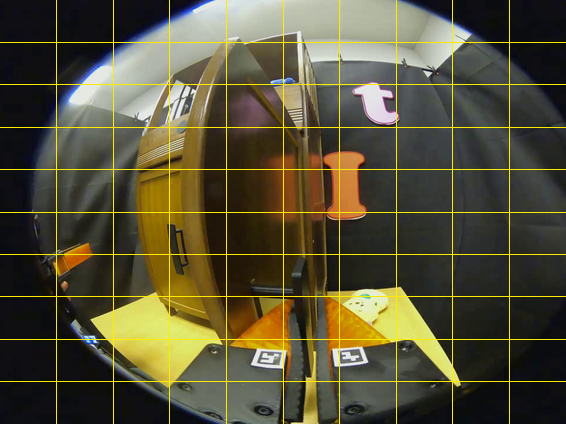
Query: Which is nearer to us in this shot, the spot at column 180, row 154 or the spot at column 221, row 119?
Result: the spot at column 221, row 119
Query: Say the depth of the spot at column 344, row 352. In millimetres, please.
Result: approx. 57 mm
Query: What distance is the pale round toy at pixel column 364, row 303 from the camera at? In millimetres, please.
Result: approx. 534 mm
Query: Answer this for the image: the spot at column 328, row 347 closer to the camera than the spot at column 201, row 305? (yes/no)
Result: yes
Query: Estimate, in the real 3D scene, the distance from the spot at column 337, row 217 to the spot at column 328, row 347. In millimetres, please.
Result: approx. 778 mm
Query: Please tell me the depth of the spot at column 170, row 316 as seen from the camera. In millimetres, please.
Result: approx. 591 mm
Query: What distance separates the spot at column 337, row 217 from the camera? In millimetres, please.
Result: approx. 810 mm
